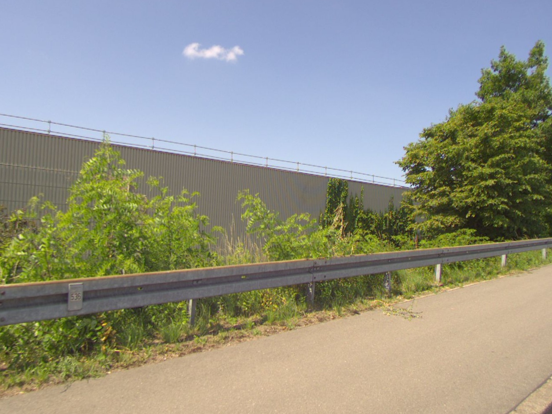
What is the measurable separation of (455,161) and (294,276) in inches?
606

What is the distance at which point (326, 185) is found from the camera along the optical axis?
120 ft

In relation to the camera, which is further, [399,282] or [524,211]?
[524,211]

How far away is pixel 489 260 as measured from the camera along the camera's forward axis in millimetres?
12221

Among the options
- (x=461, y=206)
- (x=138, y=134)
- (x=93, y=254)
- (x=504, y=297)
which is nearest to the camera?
(x=93, y=254)

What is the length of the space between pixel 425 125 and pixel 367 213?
19.9m

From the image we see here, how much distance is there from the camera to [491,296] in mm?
7824

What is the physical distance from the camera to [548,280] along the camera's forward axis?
10.1 metres

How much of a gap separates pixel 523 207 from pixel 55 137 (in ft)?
76.2

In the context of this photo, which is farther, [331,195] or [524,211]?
[331,195]

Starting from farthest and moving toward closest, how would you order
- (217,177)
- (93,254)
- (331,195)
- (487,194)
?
(331,195) → (217,177) → (487,194) → (93,254)

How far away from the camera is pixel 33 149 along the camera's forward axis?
22.5 meters

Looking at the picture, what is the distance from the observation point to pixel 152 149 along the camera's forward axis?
26.9 m

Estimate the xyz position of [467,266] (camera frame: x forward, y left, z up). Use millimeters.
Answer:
(10366, -4346, -1323)

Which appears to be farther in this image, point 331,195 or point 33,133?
point 331,195

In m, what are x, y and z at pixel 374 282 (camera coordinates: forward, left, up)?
(7.67, -1.68, -1.25)

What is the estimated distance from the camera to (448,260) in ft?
29.1

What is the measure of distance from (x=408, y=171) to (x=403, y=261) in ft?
48.0

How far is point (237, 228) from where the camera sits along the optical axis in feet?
101

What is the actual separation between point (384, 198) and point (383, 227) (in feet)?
8.34

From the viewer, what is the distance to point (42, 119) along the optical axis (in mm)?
22942

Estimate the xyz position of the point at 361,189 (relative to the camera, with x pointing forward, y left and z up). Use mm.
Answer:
(39285, -7436, 1458)

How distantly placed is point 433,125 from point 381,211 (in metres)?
21.0
